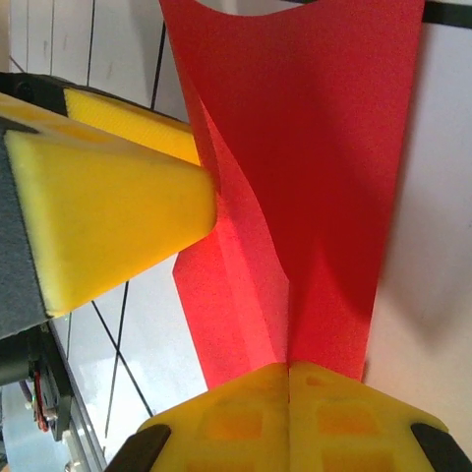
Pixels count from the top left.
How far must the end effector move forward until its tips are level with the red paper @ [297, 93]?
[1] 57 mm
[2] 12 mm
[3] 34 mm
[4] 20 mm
3
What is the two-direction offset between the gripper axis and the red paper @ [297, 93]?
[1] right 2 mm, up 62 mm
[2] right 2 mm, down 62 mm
1
